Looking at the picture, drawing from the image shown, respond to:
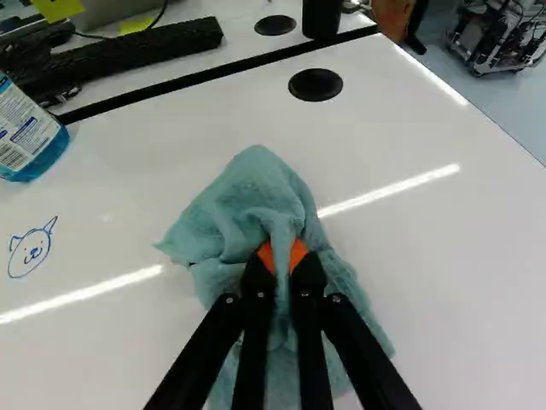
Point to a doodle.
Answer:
(31, 251)

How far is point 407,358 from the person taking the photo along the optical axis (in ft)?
0.542

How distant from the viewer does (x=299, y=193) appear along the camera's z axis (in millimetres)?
167

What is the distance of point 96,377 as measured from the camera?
0.568 feet

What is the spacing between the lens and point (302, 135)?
287 millimetres

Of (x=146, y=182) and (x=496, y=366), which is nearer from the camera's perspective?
(x=496, y=366)

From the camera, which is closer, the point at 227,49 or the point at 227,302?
the point at 227,302

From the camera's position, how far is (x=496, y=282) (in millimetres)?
185

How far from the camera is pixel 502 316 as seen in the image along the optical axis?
172mm

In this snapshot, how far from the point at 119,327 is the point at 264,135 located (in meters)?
0.275

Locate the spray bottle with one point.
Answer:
(31, 133)

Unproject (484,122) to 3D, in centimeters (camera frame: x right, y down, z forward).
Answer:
(28.2, -12.5, 27.5)

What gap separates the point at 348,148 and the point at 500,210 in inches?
7.06

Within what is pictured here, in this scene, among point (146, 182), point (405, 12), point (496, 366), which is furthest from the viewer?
point (405, 12)

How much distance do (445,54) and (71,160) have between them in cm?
247.4

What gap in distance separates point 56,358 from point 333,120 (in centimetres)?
41.1

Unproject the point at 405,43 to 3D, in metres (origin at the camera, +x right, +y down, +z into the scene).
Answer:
(1.091, -1.475, 1.740)

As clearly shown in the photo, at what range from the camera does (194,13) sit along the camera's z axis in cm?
48.3

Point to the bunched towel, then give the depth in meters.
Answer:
(257, 196), 0.154 meters

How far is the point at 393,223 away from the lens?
0.720 ft
